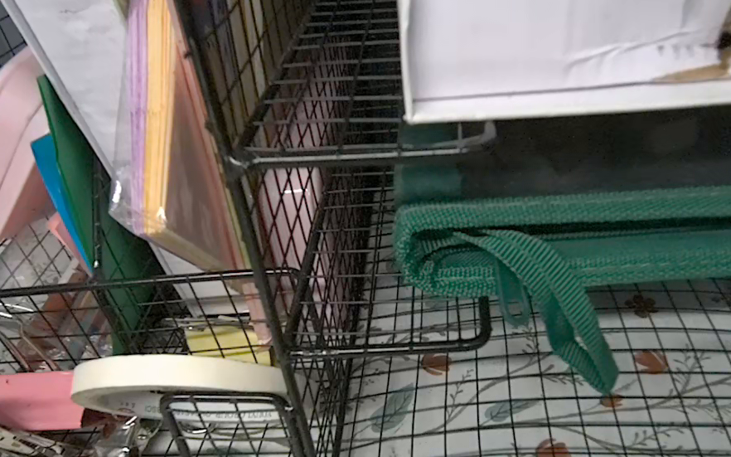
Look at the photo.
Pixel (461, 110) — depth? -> 14.2 centimetres from the camera.
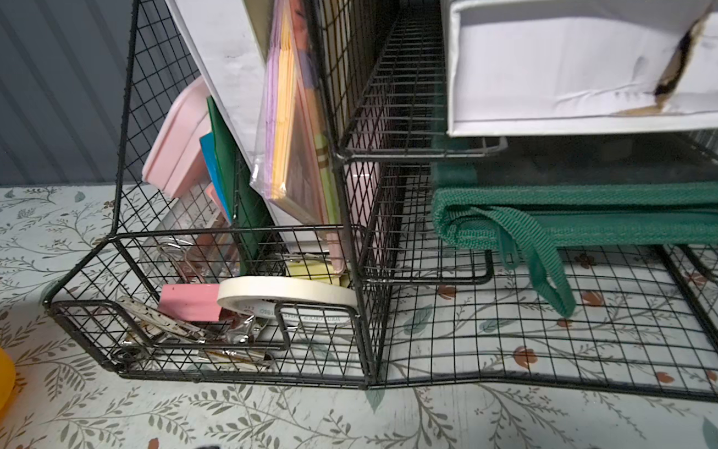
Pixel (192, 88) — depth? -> 25.1 centimetres from the camera.
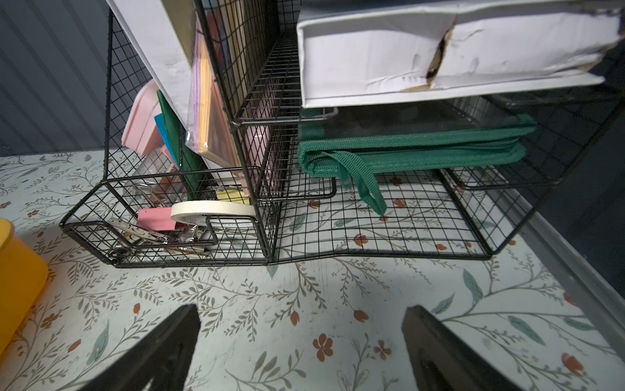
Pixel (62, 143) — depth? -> 49.3 centimetres from the camera.
